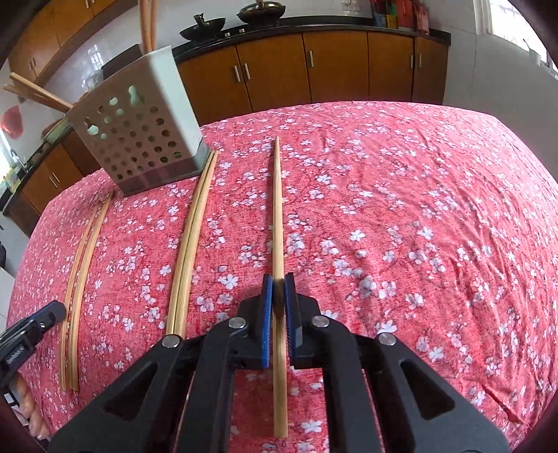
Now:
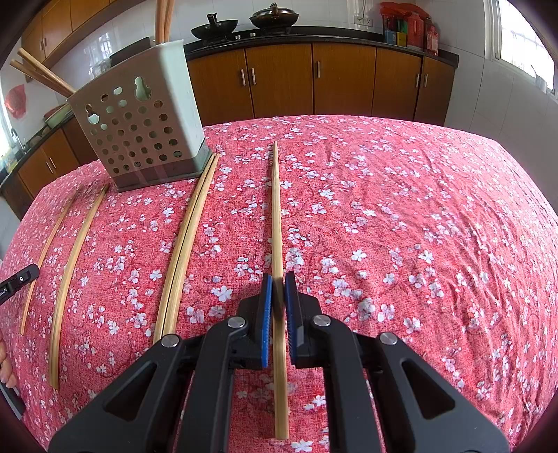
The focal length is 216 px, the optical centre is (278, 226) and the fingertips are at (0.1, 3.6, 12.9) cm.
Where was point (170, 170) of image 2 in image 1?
[171, 170]
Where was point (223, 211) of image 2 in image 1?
[225, 204]
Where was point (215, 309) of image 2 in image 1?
[223, 296]
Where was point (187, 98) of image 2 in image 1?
[181, 101]
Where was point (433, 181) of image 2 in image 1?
[430, 159]
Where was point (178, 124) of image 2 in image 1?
[174, 126]
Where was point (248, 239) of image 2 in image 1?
[250, 228]
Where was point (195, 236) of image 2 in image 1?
[200, 230]
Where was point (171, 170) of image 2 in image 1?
[172, 171]
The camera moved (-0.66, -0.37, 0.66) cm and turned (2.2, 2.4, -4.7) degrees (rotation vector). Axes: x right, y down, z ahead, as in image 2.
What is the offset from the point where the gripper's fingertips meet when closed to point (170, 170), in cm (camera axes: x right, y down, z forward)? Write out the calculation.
Same point in image 1: (171, 170)
Lens distortion: too large to triangulate
Estimated depth ≈ 20.8 cm
Right of the camera ≈ -11.8 cm
Down from the camera ≈ -6.1 cm
From the fingertips = (right, down, depth) − fingertips = (-11.8, -6.1, 20.8) − (0.1, 3.6, 12.9) = (-11.9, -9.7, 7.9) cm
Is that point where the fingertips would close? no
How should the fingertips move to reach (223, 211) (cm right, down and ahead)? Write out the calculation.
Same point in image 1: (225, 204)
Lens distortion: small
With the camera's turn undone = (225, 204) rotated by (-2.2, -2.4, 4.7) degrees = (217, 207)
Disparity in x = 217 − 223 = -6 px, too small to triangulate
Estimated depth ≈ 17.9 cm
Right of the camera ≈ -4.7 cm
Down from the camera ≈ -1.3 cm
From the fingertips = (right, down, depth) − fingertips = (-4.7, -1.3, 17.9) − (0.1, 3.6, 12.9) = (-4.8, -4.9, 5.0) cm
Is that point where the fingertips would close? no
